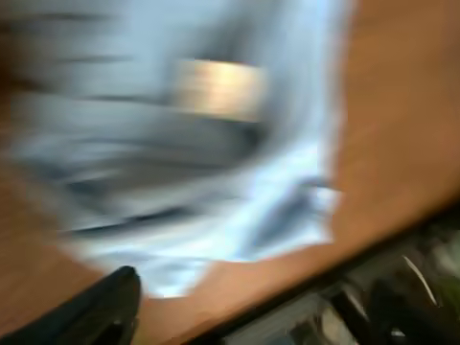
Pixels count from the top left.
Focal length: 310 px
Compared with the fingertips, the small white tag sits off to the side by 2.1 cm to the left.
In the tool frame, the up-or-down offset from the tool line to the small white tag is 3.7 cm up.
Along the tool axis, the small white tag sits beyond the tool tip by 12.1 cm.
